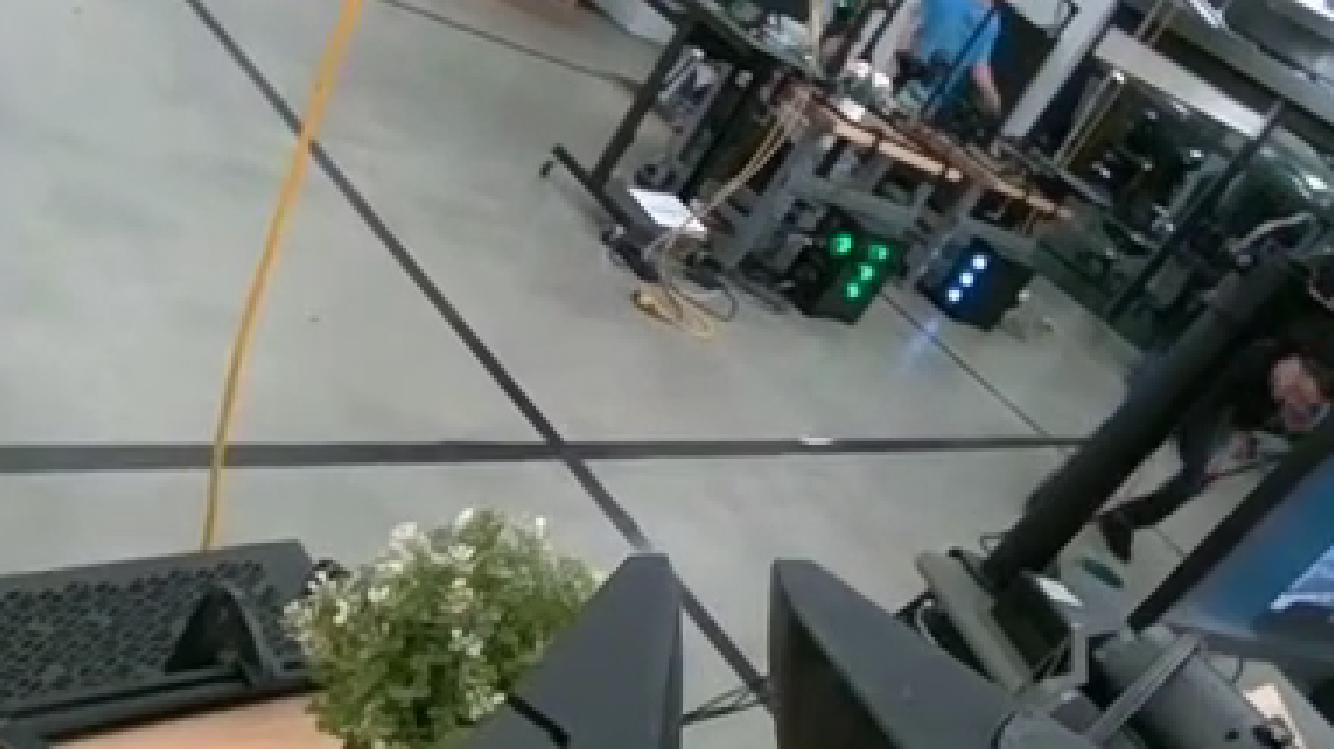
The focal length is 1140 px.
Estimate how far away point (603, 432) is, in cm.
317.9
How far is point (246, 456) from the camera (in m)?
2.328
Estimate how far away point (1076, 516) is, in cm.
104.8
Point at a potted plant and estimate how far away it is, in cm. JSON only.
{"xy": [421, 631], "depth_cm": 56.0}
